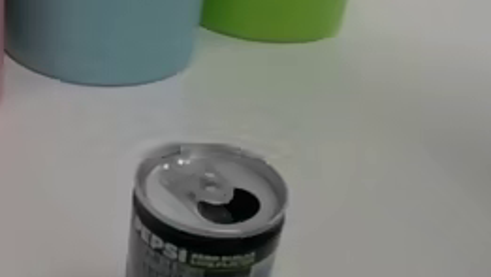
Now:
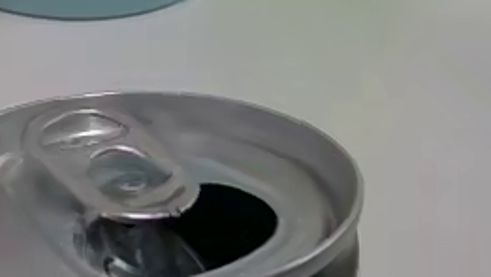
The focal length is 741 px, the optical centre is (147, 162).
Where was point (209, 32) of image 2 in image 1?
[200, 93]
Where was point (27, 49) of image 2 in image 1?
[83, 107]
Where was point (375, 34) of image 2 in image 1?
[308, 92]
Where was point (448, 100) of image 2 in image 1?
[355, 135]
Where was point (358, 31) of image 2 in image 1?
[297, 90]
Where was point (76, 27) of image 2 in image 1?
[111, 90]
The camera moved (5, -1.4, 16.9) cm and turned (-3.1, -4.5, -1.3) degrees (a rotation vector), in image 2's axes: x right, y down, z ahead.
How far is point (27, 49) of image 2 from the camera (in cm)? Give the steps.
Same point in image 1: (83, 107)
Lens distortion: small
With the camera's turn undone = (83, 107) rotated by (3.1, 4.5, 1.3) degrees = (143, 66)
Disparity in x = 143 - 27 = 116 px
Pixels from centre = 143 - 147 = -4 px
Depth = (focal length * move right - pixels from centre * move ahead) / disparity = (741 * 5 - (-4) * 16.9) / 116 = (3705 - (-67.6)) / 116 = 3772.6 / 116 = 32.5 cm
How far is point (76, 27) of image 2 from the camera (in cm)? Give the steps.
Same point in image 1: (111, 90)
Lens distortion: small
With the camera's turn undone = (111, 90) rotated by (3.1, 4.5, 1.3) degrees = (171, 49)
Disparity in x = 171 - 76 = 95 px
Pixels from centre = 171 - 147 = 24 px
Depth = (focal length * move right - pixels from centre * move ahead) / disparity = (741 * 5 - 24 * 16.9) / 95 = (3705 - 405.6) / 95 = 3299.4 / 95 = 34.7 cm
